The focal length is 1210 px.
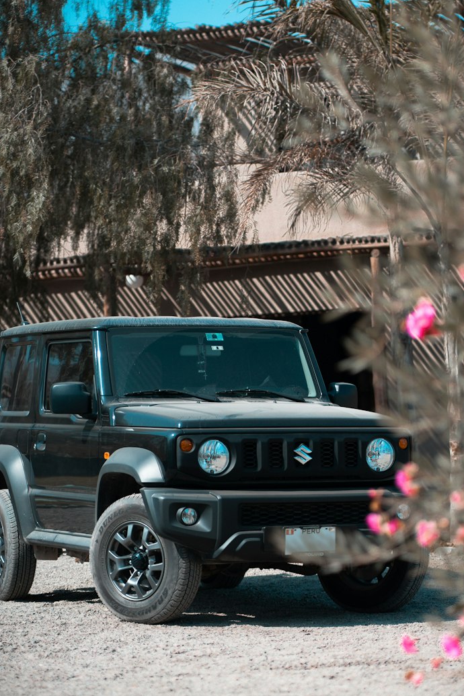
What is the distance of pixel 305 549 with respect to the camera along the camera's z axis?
7275mm

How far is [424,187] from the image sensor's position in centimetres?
322

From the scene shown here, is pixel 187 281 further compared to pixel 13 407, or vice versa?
pixel 187 281

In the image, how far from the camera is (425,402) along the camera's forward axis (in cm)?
331

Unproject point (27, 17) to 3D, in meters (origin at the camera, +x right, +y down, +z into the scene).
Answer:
(-2.68, -4.34, 15.92)

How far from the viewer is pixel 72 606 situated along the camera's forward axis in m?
8.71

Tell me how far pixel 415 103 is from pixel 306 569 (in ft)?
15.9

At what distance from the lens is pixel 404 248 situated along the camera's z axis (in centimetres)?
372

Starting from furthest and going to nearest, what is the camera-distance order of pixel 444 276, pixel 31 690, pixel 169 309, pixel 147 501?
pixel 169 309, pixel 147 501, pixel 31 690, pixel 444 276

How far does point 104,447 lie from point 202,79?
894cm

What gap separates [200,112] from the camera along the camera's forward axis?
53.1 feet

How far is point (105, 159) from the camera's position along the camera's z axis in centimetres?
1549

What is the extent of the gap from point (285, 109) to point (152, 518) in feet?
29.3

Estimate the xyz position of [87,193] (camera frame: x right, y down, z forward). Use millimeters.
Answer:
(-1832, -1966, 15383)

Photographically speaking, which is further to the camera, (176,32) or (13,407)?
(176,32)

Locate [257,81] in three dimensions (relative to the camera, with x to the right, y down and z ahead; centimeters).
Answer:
(32, -332, 1505)

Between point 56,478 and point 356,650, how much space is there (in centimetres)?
271

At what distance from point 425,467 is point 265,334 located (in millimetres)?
5388

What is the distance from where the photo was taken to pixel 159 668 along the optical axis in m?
6.41

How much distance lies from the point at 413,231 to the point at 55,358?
225 inches

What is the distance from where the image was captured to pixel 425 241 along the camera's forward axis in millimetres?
4323

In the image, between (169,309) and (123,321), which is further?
(169,309)

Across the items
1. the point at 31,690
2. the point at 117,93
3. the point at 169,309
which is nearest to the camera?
the point at 31,690
